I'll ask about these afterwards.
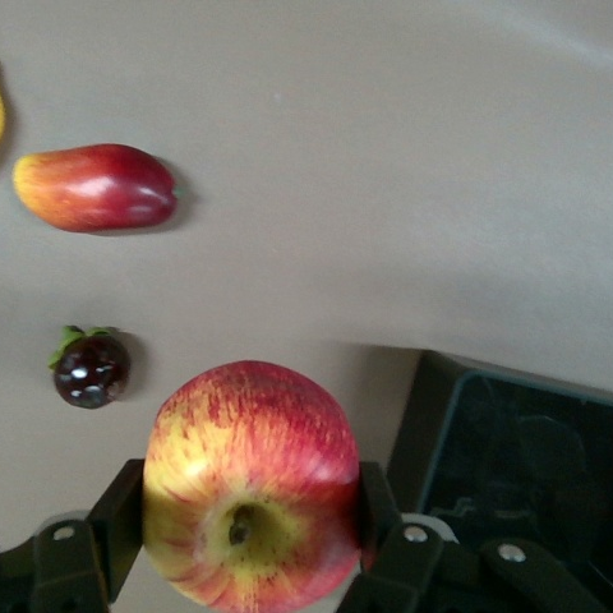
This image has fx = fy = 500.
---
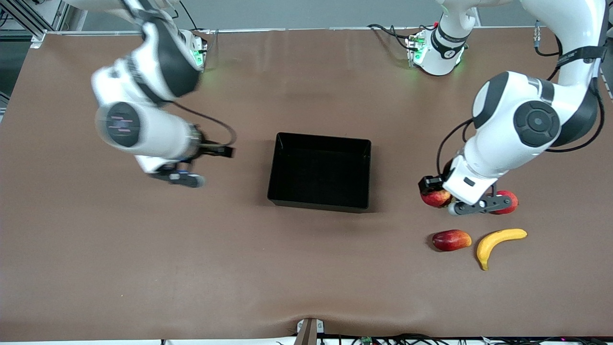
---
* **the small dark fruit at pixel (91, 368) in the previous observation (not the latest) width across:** 2.4 in.
